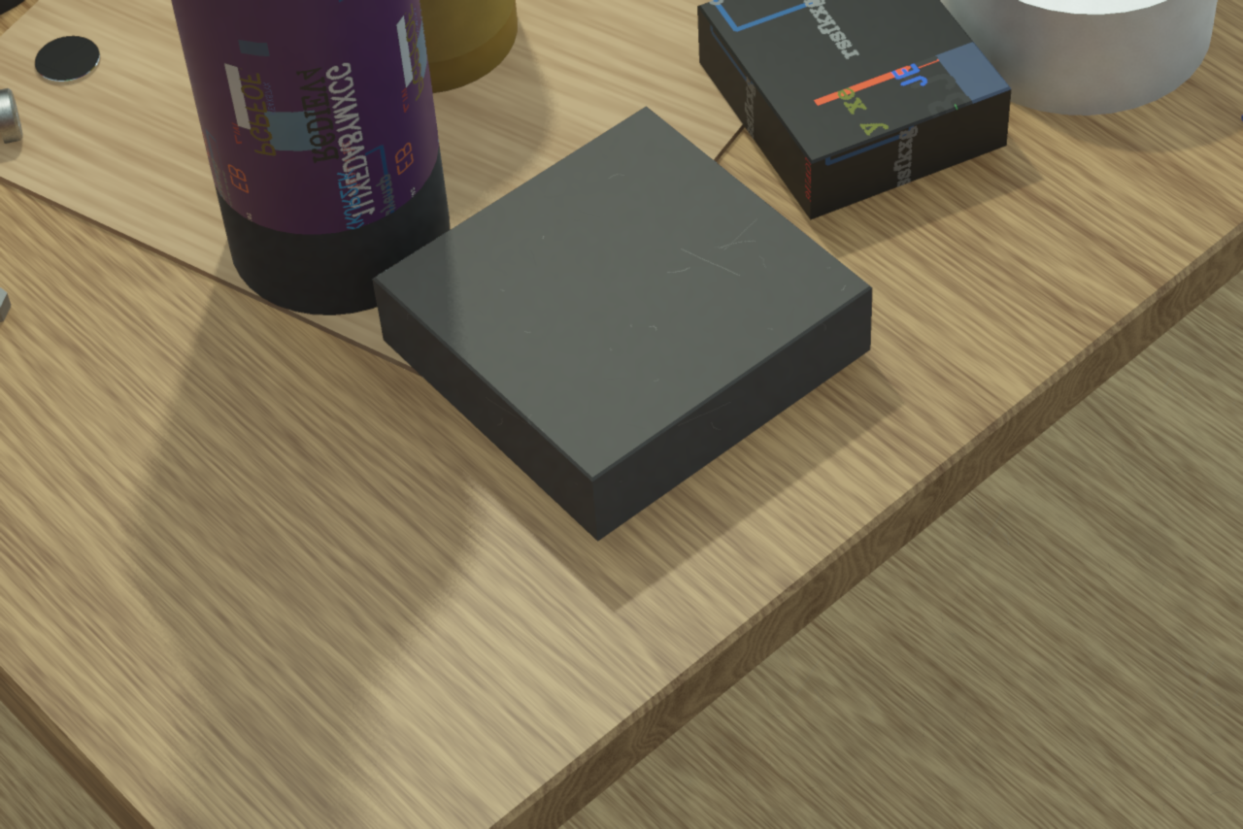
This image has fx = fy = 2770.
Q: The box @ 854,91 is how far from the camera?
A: about 93.9 centimeters
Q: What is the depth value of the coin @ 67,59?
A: about 100.7 centimeters
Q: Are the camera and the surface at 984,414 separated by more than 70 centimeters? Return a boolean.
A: true
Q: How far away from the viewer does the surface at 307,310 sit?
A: about 92.5 centimeters
